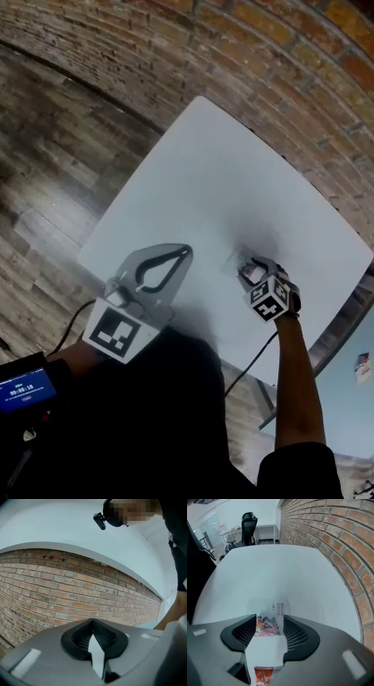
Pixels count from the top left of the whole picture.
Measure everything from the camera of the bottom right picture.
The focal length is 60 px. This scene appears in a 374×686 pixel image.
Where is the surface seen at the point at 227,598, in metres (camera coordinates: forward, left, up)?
(0.139, 0.151, -0.020)

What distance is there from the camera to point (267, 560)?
0.229 metres

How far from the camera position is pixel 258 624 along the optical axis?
0.378ft

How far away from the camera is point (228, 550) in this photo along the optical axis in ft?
3.762

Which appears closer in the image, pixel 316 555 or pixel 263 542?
pixel 316 555

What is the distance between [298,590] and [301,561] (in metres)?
0.152

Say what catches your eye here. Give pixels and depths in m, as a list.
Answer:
- plain white counter (275, 574): 0.195 m

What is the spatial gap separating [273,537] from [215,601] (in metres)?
3.157

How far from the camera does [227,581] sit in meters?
0.164

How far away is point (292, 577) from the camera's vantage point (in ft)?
0.644

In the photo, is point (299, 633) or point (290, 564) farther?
point (290, 564)

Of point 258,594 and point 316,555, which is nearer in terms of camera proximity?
point 258,594

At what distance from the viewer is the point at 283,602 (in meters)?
0.155

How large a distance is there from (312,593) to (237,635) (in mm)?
197

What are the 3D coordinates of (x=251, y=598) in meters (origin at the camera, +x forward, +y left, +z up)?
(0.149, 0.076, -0.017)

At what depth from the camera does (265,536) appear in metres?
2.015

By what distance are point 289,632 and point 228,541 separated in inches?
64.40

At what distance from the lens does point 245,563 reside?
0.694 ft
